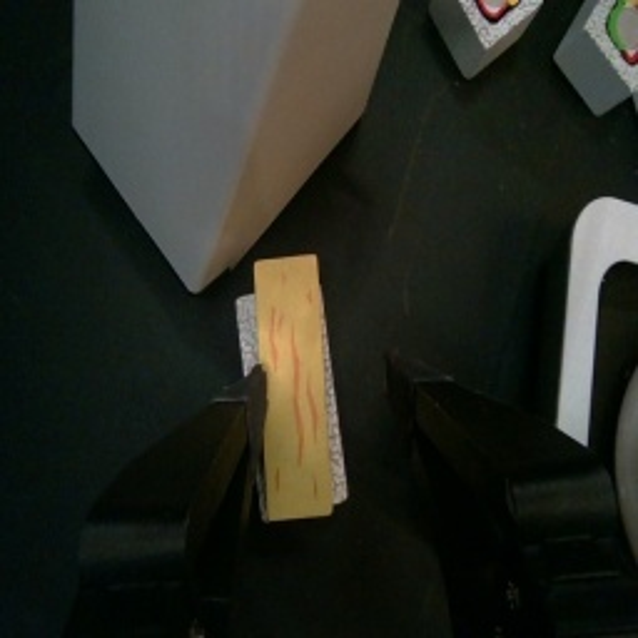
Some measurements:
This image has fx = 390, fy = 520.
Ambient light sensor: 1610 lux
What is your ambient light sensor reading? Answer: 1610 lux
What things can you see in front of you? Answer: I can see a yellow strip with red streaks on a speckled piece, a large pale block, two small blocks with colourful tops, part of a white object, and my dark gripper fingers.
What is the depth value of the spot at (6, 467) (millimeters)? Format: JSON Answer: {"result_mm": 154}
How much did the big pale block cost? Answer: I can't tell its price from a photo.
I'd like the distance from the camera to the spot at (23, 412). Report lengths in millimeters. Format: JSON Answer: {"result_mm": 156}
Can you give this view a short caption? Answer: Gripper over a red-streaked yellow strip
